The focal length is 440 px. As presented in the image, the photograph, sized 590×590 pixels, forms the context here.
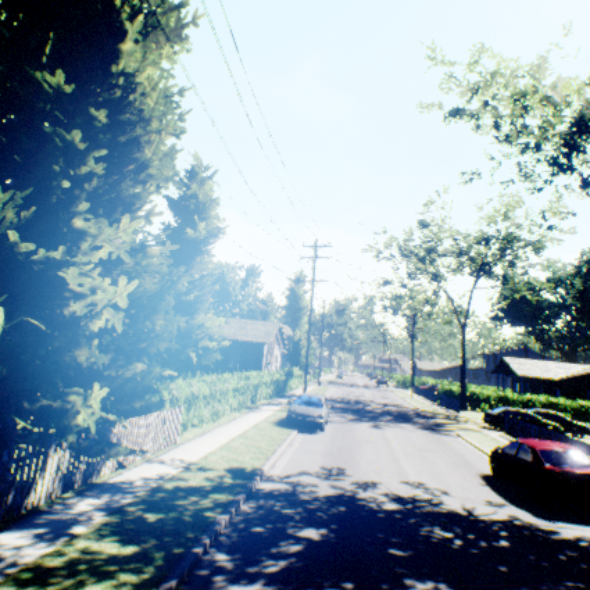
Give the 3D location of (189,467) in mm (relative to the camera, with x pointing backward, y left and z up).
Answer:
(-13037, 3107, -4852)

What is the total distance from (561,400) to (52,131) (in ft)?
187

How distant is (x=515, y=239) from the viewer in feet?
162

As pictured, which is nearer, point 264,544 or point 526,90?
point 264,544

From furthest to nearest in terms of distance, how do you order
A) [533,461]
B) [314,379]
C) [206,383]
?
1. [314,379]
2. [206,383]
3. [533,461]

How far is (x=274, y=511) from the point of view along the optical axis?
1078 centimetres

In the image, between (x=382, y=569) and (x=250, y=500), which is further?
(x=250, y=500)

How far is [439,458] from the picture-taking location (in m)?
20.3

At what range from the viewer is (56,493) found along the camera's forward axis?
9.76 m

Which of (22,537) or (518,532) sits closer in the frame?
(22,537)

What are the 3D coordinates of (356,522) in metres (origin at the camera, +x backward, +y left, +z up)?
(-10.84, -1.27, -5.05)

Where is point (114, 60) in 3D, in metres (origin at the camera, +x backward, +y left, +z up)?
(-9.53, 4.27, 5.53)

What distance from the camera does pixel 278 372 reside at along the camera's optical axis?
40330 mm

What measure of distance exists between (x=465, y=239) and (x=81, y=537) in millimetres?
45774

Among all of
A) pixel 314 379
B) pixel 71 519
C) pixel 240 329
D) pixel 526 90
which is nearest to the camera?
pixel 71 519

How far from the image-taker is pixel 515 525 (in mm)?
12374

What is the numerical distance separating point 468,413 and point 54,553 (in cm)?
4684

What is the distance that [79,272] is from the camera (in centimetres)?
777

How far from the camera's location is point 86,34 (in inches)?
349

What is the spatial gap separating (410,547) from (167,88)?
37.1 feet

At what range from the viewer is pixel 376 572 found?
8.46 metres

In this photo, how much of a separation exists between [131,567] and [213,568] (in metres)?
1.35

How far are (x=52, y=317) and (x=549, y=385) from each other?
69.0m
